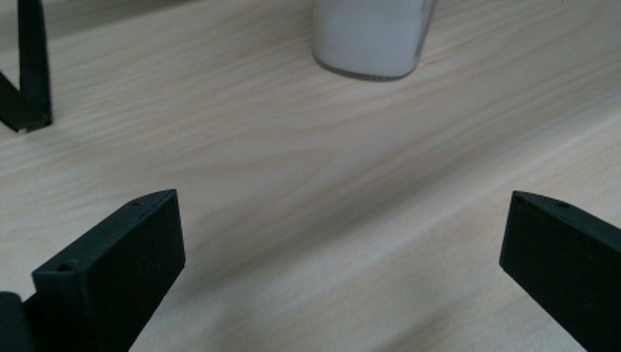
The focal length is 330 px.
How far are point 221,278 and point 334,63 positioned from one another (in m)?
0.150

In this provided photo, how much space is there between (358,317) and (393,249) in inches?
1.39

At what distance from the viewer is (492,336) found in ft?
0.441

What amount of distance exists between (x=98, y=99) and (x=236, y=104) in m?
0.088

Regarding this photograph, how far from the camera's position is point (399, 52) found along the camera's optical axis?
202 millimetres

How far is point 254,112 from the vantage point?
203mm

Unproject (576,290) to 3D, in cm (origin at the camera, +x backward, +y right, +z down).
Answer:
(-7.0, 5.7, 2.4)

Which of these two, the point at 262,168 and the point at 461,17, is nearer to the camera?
the point at 262,168

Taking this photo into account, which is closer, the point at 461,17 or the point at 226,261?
the point at 226,261

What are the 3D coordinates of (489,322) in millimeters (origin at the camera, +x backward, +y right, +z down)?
(-137, 75, 61)

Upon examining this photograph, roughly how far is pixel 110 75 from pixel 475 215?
24.0 cm

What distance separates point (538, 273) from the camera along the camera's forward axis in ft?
0.260

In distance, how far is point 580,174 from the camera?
184 mm

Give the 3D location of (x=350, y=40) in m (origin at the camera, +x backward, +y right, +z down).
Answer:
(-0.200, 0.025, -0.082)

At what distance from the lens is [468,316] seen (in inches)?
5.45

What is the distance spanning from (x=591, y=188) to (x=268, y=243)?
0.582ft

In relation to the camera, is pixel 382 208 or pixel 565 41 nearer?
pixel 382 208

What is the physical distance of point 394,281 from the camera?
14.7 centimetres

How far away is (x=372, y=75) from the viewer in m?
0.218

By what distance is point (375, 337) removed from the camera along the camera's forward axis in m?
0.134

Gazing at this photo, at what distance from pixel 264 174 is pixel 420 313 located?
100mm
